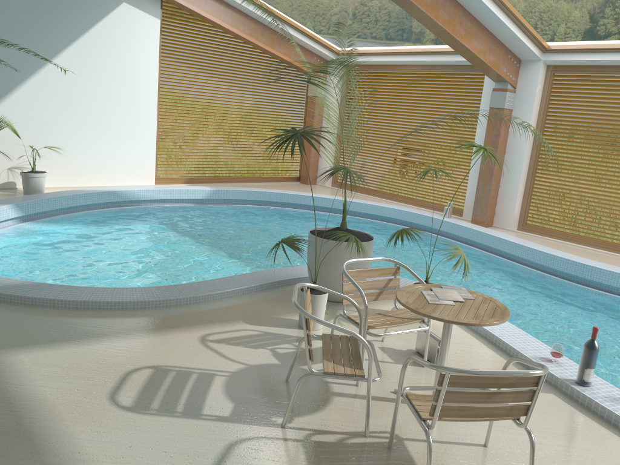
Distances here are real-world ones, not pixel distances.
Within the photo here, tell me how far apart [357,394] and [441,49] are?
8824 mm

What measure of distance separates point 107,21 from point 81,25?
0.49m

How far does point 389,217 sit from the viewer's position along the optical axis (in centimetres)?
1103

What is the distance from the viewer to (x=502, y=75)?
9317 mm

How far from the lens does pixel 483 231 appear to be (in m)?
9.26

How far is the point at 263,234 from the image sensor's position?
8943mm

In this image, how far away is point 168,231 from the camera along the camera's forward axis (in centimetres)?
852

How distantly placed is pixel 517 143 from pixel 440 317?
7648mm

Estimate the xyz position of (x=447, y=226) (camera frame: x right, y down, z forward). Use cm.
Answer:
(256, -12, 997)

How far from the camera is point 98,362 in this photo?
3.66 m

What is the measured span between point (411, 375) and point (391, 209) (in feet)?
23.6

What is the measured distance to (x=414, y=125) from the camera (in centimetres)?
1199

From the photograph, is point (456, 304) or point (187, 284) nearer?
point (456, 304)

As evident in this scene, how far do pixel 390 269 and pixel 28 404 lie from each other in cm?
262

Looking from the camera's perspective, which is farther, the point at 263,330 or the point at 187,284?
the point at 187,284

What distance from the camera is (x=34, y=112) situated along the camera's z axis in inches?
367

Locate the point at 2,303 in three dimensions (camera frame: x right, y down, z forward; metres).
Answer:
(-2.58, 0.59, 4.49)

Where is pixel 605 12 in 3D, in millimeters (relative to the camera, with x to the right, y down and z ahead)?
(8295, -6172, 15058)

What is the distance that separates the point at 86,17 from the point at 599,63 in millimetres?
8823

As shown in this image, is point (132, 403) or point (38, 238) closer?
point (132, 403)

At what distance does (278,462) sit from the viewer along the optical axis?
281 centimetres

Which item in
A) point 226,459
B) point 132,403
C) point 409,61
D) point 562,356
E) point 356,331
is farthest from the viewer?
point 409,61

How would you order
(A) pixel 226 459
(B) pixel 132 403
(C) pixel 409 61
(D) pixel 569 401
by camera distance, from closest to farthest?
(A) pixel 226 459, (B) pixel 132 403, (D) pixel 569 401, (C) pixel 409 61
